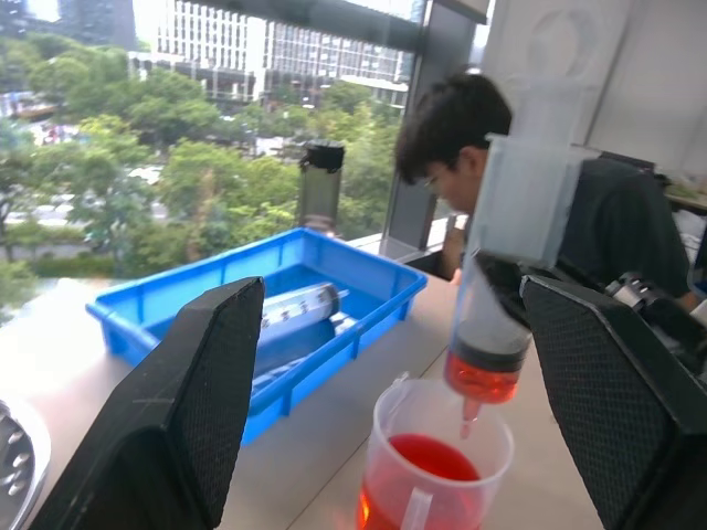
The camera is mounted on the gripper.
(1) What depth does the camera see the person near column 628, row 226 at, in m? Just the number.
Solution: 0.818
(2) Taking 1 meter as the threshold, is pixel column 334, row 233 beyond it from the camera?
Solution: no
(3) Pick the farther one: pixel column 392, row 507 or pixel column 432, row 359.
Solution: pixel column 432, row 359
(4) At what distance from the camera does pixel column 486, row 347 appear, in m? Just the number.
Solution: 0.229
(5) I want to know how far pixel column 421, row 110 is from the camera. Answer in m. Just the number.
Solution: 0.742
